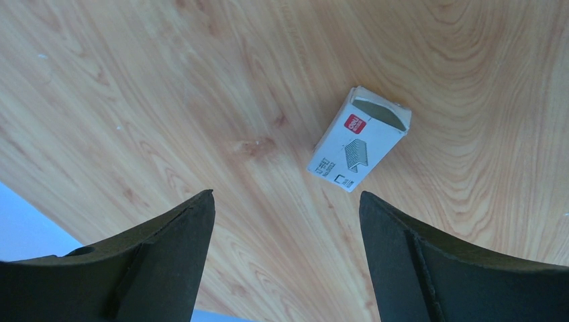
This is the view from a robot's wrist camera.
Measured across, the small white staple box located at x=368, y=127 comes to 3.0 cm.
